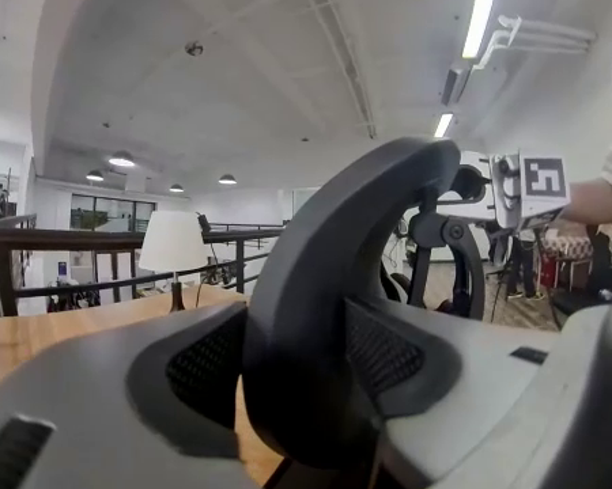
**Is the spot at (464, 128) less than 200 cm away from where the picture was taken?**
nope

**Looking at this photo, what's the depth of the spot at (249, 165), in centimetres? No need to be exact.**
Somewhere near 573 cm.

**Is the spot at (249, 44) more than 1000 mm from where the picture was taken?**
yep

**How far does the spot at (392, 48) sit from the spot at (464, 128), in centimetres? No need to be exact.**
305 cm

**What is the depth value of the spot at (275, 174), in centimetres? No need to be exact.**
Roughly 564 cm from the viewpoint.

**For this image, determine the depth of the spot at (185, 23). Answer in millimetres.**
1329 mm from the camera.

